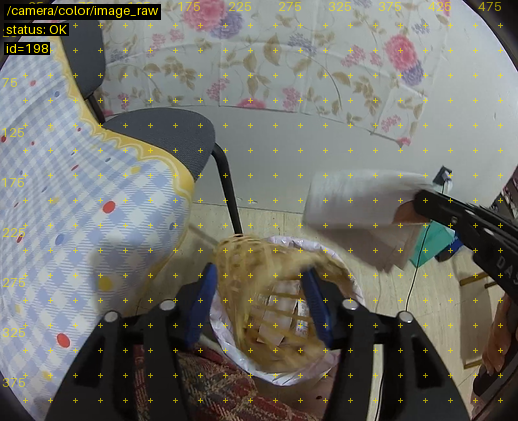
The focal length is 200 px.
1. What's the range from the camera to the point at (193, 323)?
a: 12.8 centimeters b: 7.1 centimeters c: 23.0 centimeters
b
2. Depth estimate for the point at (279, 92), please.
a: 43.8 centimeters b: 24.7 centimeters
a
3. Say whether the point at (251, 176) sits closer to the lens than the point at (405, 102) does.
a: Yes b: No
b
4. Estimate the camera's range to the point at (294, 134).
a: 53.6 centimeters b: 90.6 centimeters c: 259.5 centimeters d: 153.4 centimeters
a
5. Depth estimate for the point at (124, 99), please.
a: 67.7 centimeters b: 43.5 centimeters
b
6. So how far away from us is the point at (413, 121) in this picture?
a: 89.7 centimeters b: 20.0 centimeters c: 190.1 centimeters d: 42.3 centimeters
d
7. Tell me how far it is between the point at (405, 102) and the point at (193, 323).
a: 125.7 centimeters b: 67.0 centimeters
b
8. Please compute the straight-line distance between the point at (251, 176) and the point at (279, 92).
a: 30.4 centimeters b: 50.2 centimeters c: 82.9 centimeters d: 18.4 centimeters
a
